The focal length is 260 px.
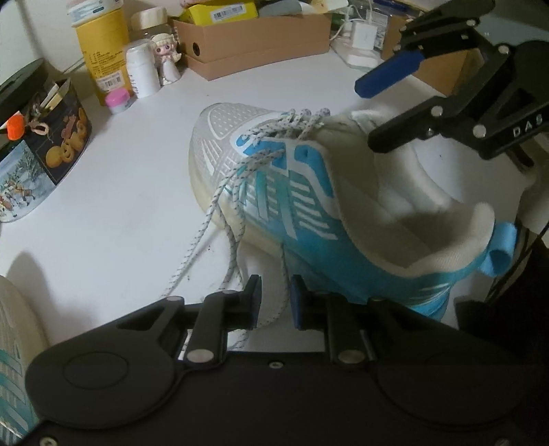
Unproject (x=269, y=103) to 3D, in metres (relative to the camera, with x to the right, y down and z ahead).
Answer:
(-0.009, -0.165, 0.328)

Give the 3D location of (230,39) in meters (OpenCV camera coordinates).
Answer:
(-0.073, -0.290, 0.324)

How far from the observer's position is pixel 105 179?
0.244 meters

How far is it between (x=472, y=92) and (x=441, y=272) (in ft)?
0.288

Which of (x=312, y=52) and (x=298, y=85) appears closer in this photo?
(x=298, y=85)

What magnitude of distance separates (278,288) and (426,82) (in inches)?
21.71

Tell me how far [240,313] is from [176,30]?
1.642ft

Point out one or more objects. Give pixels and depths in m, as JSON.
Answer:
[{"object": "shoe", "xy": [292, 192], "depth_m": 0.128}]

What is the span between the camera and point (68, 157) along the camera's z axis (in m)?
0.242

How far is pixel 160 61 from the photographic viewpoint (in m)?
0.334

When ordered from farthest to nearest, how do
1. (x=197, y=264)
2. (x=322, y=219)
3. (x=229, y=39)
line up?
(x=229, y=39), (x=197, y=264), (x=322, y=219)

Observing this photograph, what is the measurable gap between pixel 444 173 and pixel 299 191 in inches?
10.15

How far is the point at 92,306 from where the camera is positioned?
16.8 cm

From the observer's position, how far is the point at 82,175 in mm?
247

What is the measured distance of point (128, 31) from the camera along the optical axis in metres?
0.279

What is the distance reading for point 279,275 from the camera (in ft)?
0.633

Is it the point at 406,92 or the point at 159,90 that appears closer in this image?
the point at 159,90

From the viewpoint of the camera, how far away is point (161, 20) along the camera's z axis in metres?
0.309
